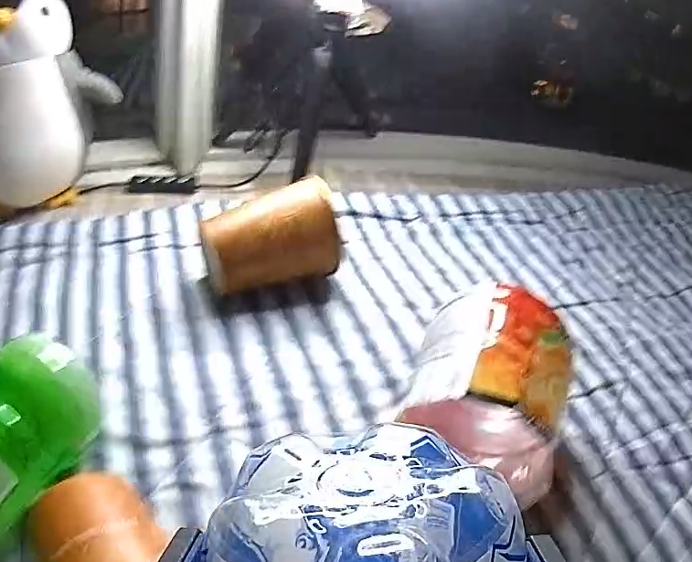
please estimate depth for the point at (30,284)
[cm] 38.1 cm
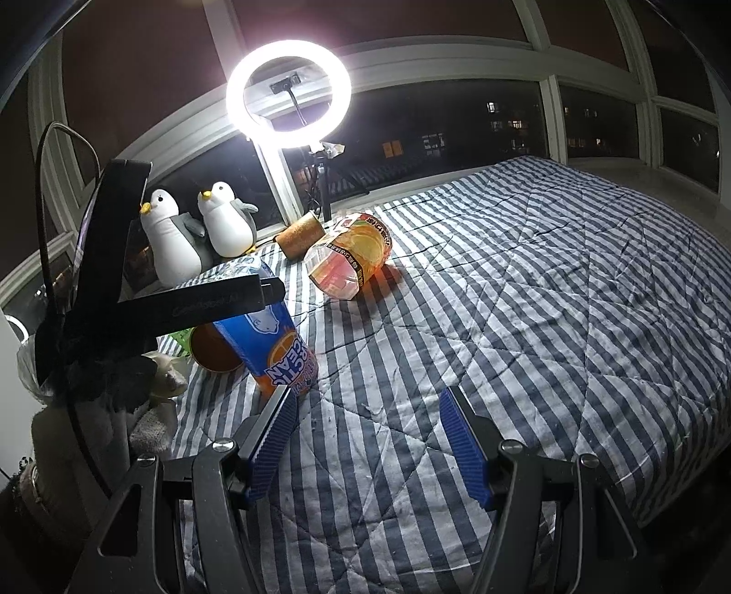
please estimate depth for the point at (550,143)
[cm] 69.2 cm
